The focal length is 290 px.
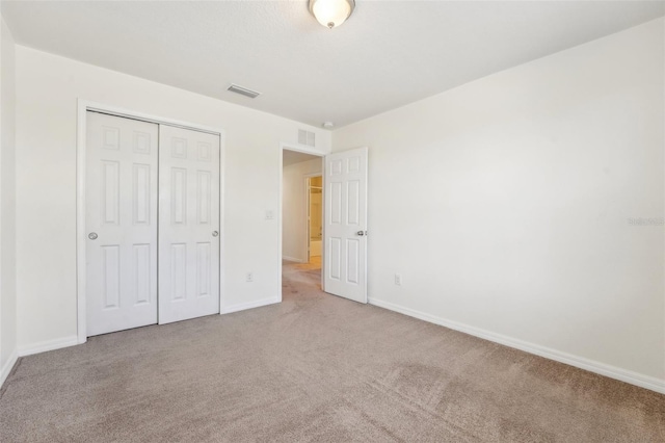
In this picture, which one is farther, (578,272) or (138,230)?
(138,230)

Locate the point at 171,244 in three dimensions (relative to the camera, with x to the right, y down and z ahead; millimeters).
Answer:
(-1701, 248, 3104)

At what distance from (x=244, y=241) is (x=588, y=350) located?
133 inches

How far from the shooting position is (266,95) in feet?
10.4

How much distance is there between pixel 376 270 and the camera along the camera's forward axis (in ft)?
12.5

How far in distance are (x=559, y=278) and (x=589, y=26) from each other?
183cm

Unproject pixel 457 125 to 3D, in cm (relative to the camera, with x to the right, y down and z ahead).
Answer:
(128, -98, 298)

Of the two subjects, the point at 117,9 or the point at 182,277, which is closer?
the point at 117,9

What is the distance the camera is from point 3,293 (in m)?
2.01

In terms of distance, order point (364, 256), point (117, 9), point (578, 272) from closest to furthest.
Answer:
point (117, 9)
point (578, 272)
point (364, 256)

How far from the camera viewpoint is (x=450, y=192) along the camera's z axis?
3.05m

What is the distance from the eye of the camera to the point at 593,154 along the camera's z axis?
2.19 meters

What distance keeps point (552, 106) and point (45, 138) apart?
417 centimetres

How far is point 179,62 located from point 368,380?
298 centimetres

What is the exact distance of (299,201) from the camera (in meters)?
7.29

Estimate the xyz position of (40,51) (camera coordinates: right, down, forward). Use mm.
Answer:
(-2406, -1398, 2410)

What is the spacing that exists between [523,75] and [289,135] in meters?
2.65

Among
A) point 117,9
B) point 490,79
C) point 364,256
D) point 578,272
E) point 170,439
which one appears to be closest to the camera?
point 170,439

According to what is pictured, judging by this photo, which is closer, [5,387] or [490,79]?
[5,387]

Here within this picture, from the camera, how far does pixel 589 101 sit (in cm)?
221

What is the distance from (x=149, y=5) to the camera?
1860 millimetres

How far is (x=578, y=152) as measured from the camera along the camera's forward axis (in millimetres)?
2254

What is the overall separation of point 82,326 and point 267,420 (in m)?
2.08
